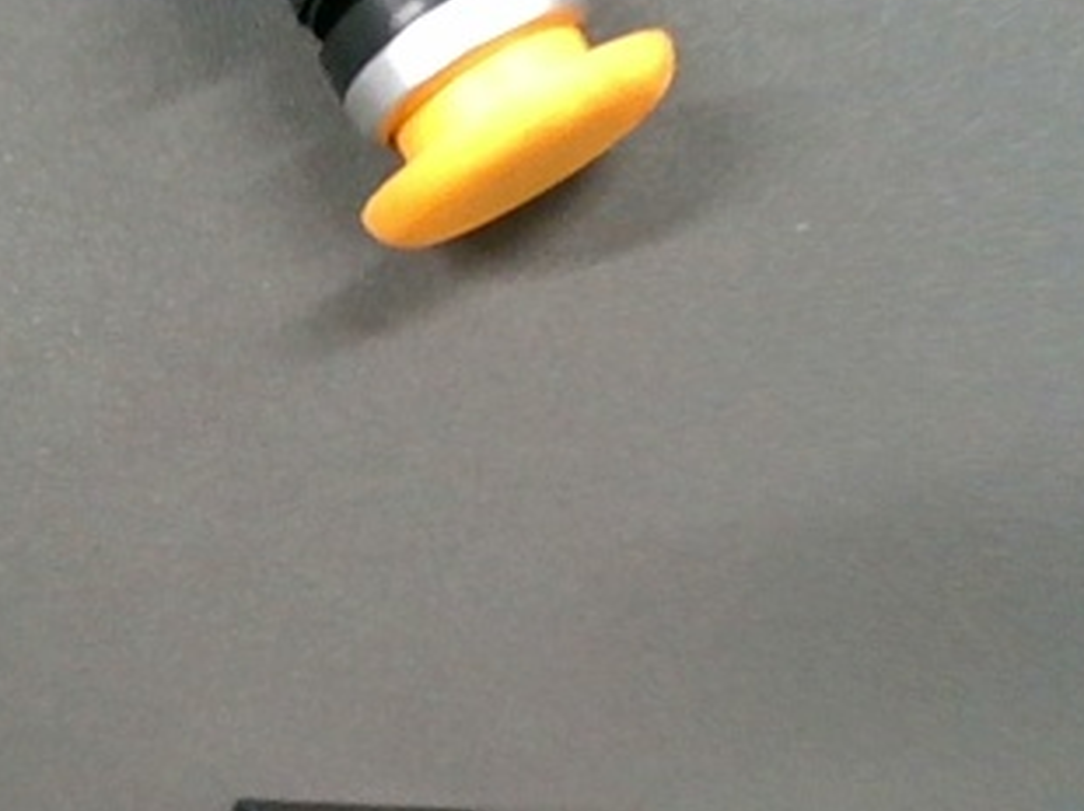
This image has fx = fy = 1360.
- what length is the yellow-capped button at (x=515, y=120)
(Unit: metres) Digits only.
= 0.036
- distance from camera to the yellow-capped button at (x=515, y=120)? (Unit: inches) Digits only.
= 5.6
